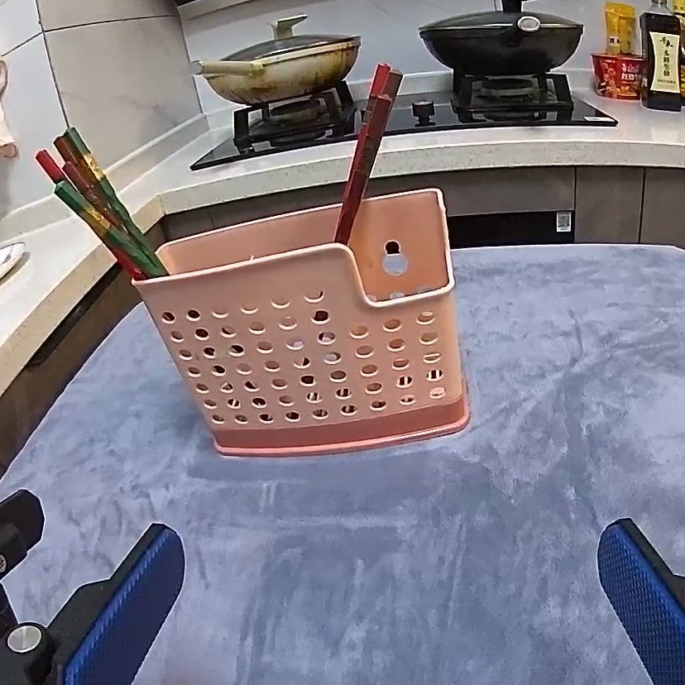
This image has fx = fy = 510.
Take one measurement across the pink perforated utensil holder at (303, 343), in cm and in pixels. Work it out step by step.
Actual size ≈ 15.8 cm
Edge pixels: (283, 215), (323, 452)
Size in the image = sqrt((323 - 283)^2 + (452 - 215)^2) = 240 px
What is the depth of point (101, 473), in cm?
35.9
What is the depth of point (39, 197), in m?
0.746
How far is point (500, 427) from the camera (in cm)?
33.5
